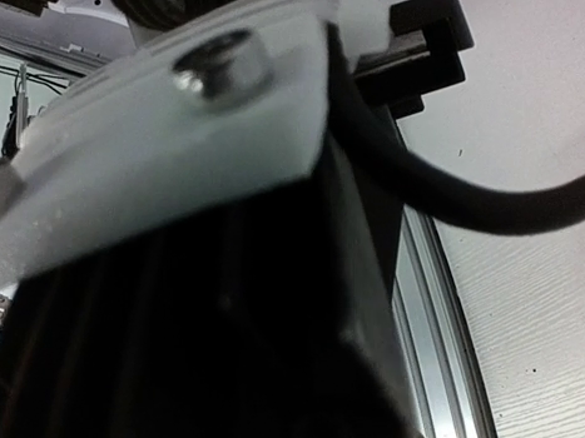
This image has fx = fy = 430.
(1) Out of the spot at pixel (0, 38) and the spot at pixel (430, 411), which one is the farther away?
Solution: spot at pixel (0, 38)
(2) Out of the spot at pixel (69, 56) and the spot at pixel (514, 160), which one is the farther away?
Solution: spot at pixel (69, 56)
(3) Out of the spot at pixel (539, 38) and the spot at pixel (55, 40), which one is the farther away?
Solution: spot at pixel (55, 40)
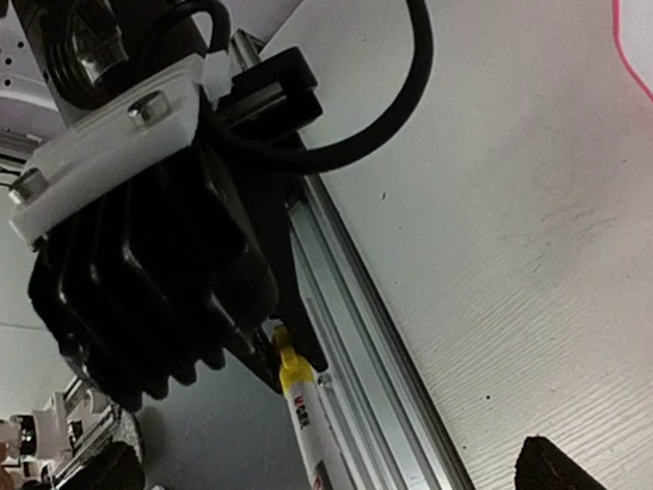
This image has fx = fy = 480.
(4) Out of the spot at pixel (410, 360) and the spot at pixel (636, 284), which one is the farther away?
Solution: spot at pixel (410, 360)
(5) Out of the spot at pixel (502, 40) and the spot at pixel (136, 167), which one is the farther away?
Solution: spot at pixel (502, 40)
